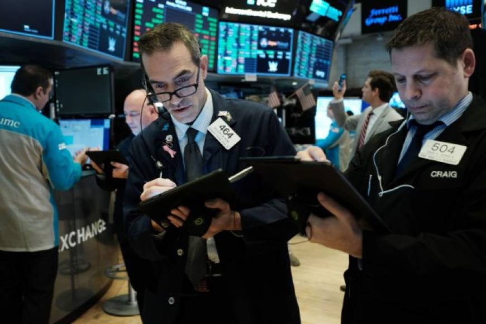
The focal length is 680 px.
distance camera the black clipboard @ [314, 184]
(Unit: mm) Roughly 1368 millimetres
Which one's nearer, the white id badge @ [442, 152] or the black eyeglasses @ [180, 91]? The white id badge
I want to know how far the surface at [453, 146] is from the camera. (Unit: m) Roughly 1.430 metres
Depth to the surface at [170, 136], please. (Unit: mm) Roughly 1748 millimetres
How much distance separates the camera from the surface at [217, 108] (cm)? Roughly 176.6 centimetres
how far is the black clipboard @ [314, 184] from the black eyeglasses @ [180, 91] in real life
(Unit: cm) Roughly 51.6 centimetres
